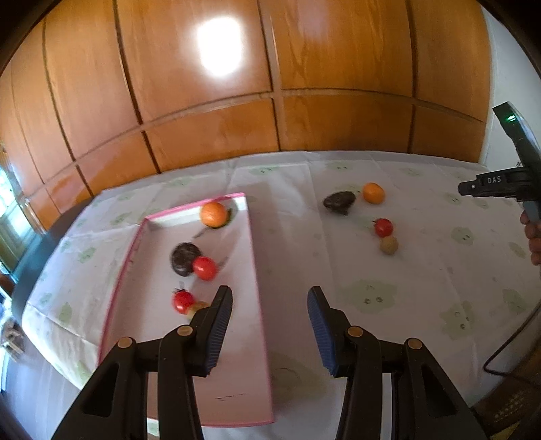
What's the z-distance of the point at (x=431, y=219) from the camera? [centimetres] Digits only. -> 27.2
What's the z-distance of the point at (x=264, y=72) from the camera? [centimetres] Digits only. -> 37.1
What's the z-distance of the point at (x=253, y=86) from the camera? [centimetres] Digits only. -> 39.7
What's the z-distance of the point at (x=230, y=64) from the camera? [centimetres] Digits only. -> 35.5
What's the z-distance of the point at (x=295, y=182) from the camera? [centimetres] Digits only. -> 37.9
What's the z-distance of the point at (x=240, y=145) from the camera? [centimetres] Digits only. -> 50.6
